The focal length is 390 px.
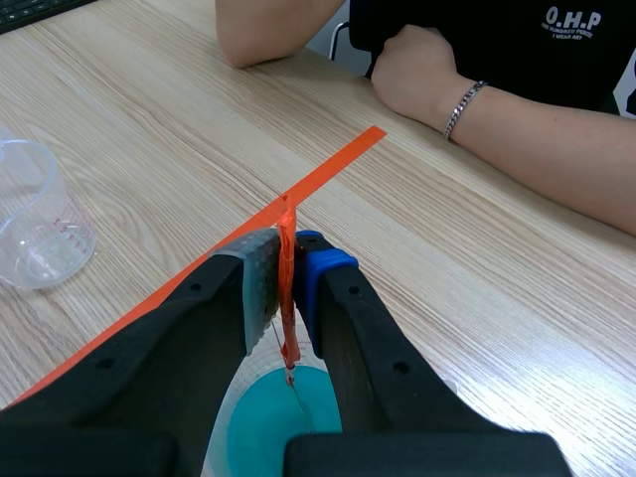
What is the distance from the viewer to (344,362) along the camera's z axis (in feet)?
0.273

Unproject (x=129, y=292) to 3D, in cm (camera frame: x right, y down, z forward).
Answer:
(-15.7, 4.5, 31.3)

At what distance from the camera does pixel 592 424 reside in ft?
0.841

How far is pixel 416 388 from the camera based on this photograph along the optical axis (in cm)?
6.2

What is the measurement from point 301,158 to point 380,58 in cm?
14.7

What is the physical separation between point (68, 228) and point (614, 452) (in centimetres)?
40.8

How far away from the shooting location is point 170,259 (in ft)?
1.084

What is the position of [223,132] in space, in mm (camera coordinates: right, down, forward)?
(-109, -112, 420)

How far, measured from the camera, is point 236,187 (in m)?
0.376

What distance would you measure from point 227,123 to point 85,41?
28.1 cm

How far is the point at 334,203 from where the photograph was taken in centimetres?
36.3

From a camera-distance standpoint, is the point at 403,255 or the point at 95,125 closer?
the point at 403,255

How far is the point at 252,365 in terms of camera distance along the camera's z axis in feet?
0.916

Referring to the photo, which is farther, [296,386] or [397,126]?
[397,126]

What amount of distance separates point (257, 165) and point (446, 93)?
0.650 ft

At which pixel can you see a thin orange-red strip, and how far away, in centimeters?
(286,253), 11.8 centimeters

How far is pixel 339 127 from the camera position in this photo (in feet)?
1.381

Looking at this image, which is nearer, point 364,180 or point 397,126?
point 364,180
